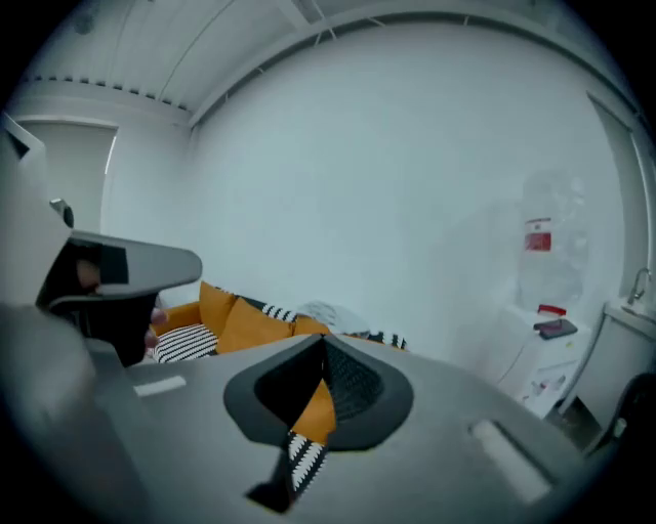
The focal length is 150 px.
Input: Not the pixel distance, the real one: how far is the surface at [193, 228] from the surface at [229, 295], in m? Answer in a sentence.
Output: They're about 1.14 m apart.
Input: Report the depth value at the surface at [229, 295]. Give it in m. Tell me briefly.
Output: Somewhere near 0.91 m.
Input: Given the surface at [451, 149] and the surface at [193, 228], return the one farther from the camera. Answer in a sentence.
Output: My answer is the surface at [193, 228].
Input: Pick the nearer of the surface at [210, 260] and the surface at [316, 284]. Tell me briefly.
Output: The surface at [316, 284].
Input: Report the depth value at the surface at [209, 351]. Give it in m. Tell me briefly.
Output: Somewhere near 0.76 m.
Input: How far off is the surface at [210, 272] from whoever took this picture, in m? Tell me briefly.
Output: About 1.20 m.
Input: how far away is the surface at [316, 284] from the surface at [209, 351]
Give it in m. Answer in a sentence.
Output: I get 0.82 m.
